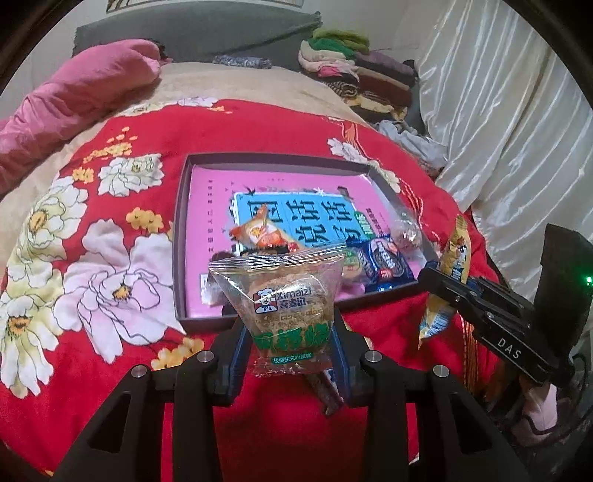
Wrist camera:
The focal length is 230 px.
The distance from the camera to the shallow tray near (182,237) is 20.7 centimetres.
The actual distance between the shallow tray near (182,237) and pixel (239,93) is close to 66.1 centimetres.
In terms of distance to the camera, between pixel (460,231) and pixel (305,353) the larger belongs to pixel (460,231).
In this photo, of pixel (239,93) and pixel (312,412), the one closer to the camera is pixel (312,412).
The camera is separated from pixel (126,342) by 13.2 centimetres.
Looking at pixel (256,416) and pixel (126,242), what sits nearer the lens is pixel (256,416).
